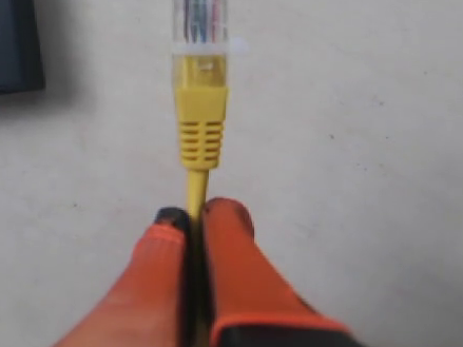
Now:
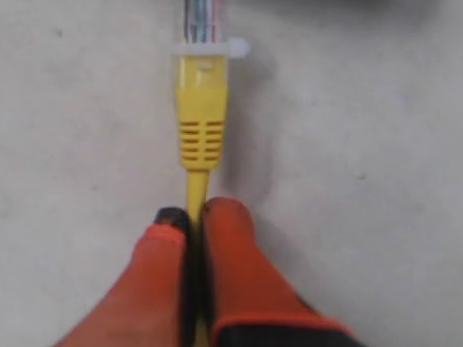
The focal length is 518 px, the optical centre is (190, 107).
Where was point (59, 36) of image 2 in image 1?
out of view
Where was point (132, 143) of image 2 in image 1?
out of view
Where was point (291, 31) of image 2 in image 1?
out of view
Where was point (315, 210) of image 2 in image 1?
[56, 246]
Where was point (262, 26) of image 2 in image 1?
out of view
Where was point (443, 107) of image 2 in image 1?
[108, 149]
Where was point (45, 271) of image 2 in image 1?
out of view
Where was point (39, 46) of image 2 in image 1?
out of view
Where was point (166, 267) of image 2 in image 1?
on the gripper
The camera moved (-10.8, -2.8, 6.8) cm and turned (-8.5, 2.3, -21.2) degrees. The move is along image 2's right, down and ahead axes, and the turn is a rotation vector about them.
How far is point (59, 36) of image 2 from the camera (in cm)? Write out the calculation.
Same point in image 1: out of view, so can't triangulate
Depth ~ 13.5 cm
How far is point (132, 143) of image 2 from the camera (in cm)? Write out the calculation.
Same point in image 1: out of view, so can't triangulate
Depth ~ 13.9 cm
